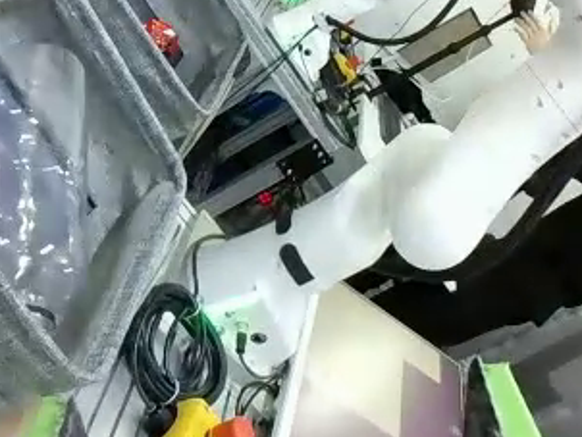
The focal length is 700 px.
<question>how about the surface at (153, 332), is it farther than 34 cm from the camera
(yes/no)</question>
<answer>Yes.</answer>
